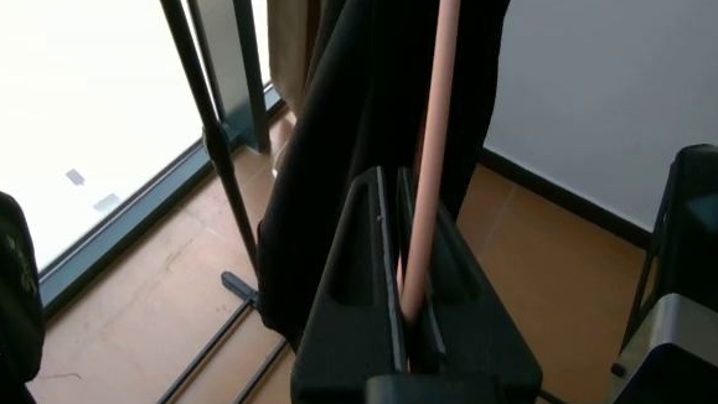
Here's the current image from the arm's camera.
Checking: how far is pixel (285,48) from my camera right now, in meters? 1.371 meters
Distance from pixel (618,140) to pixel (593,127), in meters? 0.084 meters
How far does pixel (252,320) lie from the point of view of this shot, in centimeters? 122.4 centimeters
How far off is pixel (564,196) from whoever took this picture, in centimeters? 151.1 centimeters
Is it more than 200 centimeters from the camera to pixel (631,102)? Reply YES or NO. NO
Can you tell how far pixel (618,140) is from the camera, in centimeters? 125.4 centimeters
